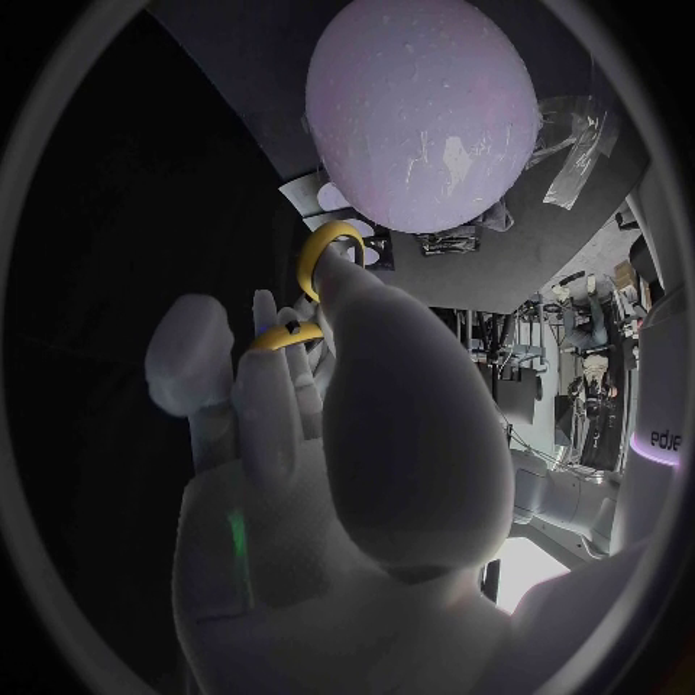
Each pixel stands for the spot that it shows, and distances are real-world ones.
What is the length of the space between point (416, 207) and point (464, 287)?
0.517 m

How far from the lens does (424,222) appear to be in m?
0.124

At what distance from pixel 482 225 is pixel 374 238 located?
0.228 meters

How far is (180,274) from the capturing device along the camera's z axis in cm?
39.1

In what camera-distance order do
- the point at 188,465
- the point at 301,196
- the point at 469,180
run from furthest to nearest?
the point at 188,465
the point at 301,196
the point at 469,180

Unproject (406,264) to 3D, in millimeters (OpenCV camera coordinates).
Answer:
(170, -179, 488)

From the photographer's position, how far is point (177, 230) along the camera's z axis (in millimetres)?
359

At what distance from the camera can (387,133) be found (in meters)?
0.077

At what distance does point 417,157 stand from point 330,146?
0.058 m

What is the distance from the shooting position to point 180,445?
414mm

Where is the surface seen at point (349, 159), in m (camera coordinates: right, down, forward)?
(0.004, -0.095, 0.102)

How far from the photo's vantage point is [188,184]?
35.4 cm

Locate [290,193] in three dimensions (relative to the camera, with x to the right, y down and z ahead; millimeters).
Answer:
(-94, -222, 302)

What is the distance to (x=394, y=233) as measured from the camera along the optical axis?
1.279ft

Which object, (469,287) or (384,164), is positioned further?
(469,287)

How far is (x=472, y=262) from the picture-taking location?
1.312ft

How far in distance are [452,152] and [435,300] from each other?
628mm

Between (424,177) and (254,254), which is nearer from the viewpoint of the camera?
(424,177)

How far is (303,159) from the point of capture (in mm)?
243

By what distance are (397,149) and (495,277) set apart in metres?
0.512

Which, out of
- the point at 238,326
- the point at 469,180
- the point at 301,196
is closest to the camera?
the point at 469,180

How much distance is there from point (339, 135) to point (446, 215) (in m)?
0.082

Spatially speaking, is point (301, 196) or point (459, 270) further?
point (459, 270)
